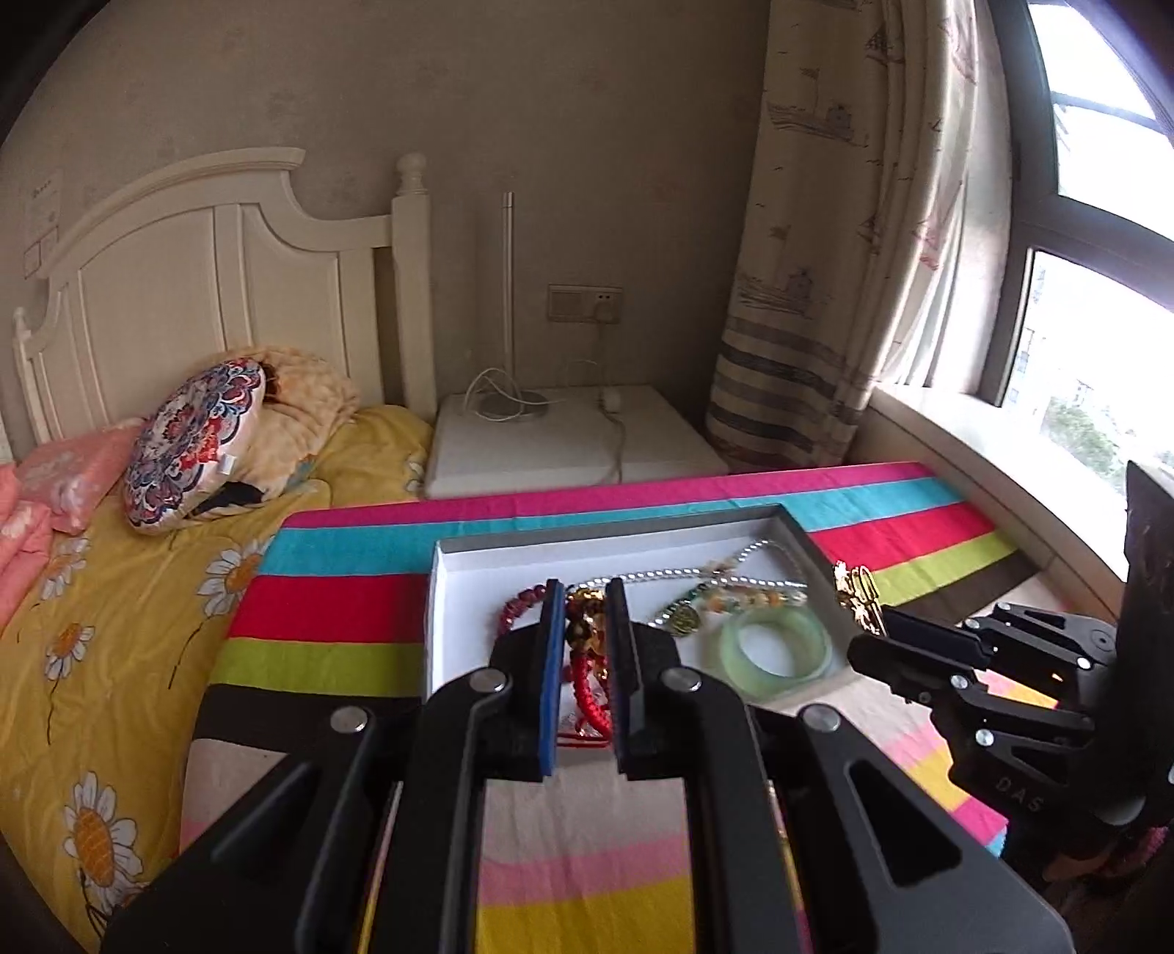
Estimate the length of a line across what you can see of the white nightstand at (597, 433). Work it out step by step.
True span: about 51.4 cm
Edges: (432, 448), (692, 426)
Span in pixels = sqrt((692 - 432)^2 + (448 - 426)^2) = 261 px
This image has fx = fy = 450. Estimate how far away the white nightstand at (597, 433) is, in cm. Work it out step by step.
Depth = focal length * true span / span in pixels = 450 * 51.4 / 261 = 88.6 cm
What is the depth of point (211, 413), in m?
0.54
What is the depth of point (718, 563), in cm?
34.4
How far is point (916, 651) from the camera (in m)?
0.12
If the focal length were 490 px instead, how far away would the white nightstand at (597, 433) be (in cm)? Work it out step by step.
Depth = focal length * true span / span in pixels = 490 * 51.4 / 261 = 96.5 cm
